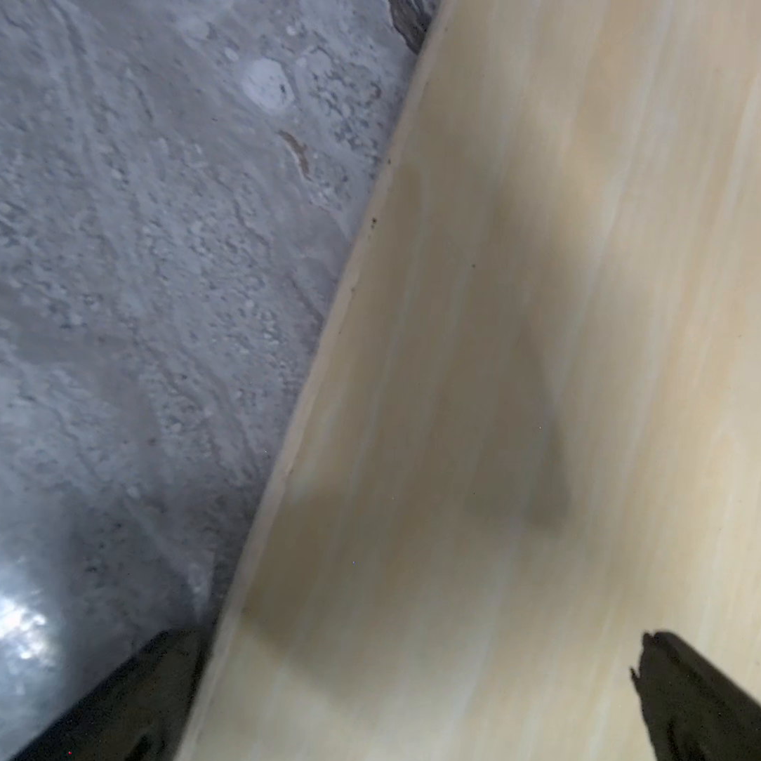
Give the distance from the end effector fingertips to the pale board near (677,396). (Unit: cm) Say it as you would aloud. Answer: nine centimetres
